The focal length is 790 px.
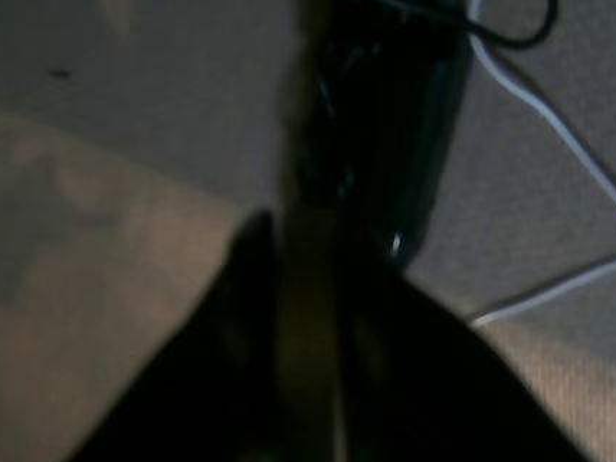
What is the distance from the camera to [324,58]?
728 mm

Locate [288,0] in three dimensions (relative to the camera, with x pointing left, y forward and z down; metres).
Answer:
(0.017, 0.728, -0.201)

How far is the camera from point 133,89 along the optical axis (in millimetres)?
846

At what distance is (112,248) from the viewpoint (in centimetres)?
96.0

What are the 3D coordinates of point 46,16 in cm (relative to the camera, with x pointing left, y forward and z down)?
(27.1, 85.4, -21.9)

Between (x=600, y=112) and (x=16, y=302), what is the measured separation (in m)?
0.798

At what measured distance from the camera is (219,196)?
0.856 m

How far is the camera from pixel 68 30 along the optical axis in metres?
0.850

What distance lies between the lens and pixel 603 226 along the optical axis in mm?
685

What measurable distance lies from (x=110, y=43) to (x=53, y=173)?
19.6cm

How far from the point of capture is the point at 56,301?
41.34 inches

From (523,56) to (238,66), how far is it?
270 millimetres

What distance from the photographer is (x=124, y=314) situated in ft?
3.294

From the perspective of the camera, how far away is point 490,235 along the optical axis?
735 mm

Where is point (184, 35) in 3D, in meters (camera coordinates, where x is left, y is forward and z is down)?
(0.119, 0.792, -0.186)

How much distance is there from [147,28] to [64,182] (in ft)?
0.786
